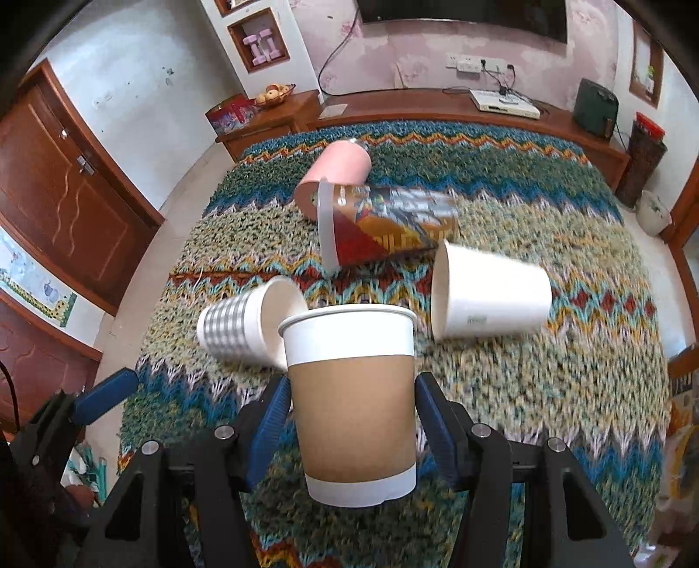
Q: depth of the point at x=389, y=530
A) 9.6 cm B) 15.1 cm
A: B)
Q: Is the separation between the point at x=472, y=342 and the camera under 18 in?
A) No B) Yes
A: B)
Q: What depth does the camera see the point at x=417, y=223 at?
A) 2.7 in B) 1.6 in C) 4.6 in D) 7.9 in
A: D)
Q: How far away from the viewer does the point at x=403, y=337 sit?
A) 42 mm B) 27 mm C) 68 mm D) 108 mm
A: D)
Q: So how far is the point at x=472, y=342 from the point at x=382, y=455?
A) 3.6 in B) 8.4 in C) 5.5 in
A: C)
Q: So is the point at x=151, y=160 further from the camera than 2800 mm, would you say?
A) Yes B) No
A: B)
